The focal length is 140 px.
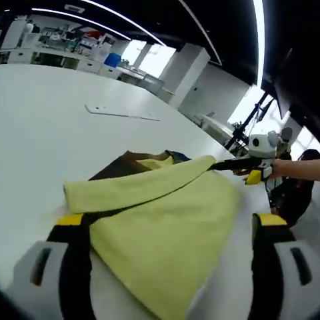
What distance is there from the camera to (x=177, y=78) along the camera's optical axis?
3.991 m

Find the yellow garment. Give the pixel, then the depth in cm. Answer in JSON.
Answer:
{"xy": [170, 226], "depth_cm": 16.7}

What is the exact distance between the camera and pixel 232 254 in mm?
168

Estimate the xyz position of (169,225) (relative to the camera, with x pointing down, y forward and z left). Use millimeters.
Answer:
(86, 169, -12)

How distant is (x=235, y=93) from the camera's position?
163.03 inches

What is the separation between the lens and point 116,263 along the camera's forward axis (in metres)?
0.097

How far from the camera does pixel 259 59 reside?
185.2cm

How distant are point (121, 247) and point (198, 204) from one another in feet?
0.533

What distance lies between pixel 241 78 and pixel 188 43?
7.610 feet

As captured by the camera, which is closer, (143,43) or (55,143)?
(55,143)

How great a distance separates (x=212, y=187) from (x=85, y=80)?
681 millimetres

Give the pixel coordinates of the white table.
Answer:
(23, 133)

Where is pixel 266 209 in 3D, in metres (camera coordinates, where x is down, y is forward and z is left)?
(0.190, 0.388, -0.391)

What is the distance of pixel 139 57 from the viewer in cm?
537.4

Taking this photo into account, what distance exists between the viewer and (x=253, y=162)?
0.321 meters

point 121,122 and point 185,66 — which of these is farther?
point 185,66

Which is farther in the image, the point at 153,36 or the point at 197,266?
the point at 153,36

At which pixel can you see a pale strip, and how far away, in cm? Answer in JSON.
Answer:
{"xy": [122, 113], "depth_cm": 39.9}

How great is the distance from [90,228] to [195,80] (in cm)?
579.4

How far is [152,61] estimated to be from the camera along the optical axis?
5047 mm
